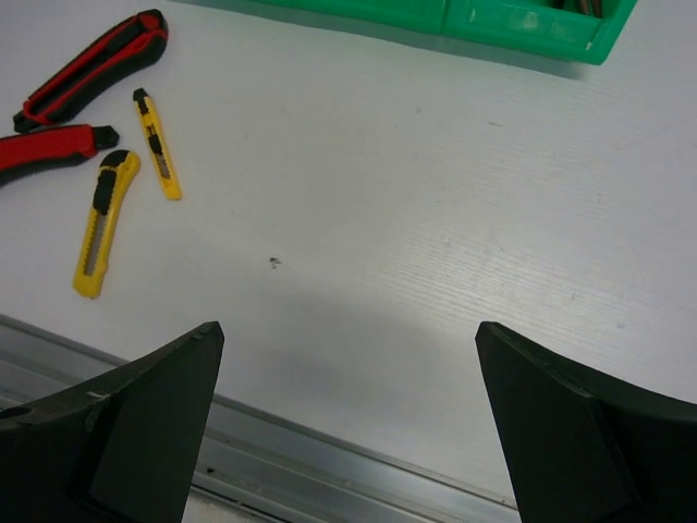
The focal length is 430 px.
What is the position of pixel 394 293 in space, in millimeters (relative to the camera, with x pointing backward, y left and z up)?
(-334, -32, -23)

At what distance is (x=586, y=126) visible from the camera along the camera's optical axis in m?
0.331

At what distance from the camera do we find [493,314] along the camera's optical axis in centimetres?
32.5

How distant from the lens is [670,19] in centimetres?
33.4

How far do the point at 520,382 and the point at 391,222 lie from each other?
0.777 ft

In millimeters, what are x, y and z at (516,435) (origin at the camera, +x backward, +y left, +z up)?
(-115, -44, -46)

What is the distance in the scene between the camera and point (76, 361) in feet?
1.188

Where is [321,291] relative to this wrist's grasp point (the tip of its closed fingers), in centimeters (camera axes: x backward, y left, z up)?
(-19.2, 2.3, 0.2)

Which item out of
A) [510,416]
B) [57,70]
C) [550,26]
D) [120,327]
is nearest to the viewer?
[510,416]

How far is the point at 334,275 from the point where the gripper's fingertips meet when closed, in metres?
0.193

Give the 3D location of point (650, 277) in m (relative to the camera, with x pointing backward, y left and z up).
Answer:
(-0.316, -0.222, -0.010)

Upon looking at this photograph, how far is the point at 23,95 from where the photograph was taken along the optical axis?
0.383 metres

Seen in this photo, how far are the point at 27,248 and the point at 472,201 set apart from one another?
381 mm

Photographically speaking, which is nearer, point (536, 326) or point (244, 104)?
point (536, 326)

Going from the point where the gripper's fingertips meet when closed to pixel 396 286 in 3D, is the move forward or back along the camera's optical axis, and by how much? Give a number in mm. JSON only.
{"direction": "forward", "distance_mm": 186}

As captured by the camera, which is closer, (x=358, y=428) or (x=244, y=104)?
(x=358, y=428)

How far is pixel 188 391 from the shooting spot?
0.392 feet

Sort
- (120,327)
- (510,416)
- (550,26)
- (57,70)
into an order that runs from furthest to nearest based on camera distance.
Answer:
(57,70) > (120,327) > (550,26) > (510,416)

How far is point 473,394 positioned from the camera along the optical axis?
32.2 cm

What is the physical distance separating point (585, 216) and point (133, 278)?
1.204ft

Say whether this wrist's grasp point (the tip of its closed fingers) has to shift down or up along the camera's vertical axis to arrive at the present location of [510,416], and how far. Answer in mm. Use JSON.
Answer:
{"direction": "down", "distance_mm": 19}

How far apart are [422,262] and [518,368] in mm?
225

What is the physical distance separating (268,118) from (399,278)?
172 millimetres

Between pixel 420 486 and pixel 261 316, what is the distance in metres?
0.180

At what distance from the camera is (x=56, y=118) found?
0.366 metres

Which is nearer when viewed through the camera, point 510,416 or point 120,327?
point 510,416

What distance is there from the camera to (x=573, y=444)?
3.37 inches
